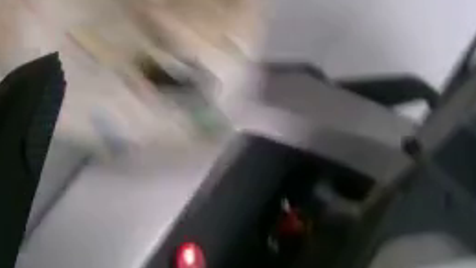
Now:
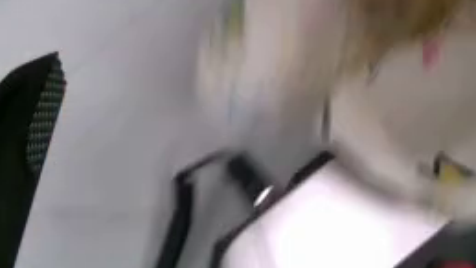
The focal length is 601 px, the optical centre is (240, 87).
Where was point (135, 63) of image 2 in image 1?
out of view
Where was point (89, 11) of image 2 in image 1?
out of view
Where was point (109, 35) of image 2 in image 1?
out of view
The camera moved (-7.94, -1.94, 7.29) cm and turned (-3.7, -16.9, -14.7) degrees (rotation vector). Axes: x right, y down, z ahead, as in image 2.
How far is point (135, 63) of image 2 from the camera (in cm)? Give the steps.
In image 1: out of view, so can't triangulate
Depth by eye ≈ 71.5 cm
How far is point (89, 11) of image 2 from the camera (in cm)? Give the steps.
In image 1: out of view, so can't triangulate
Depth by eye ≈ 72.8 cm
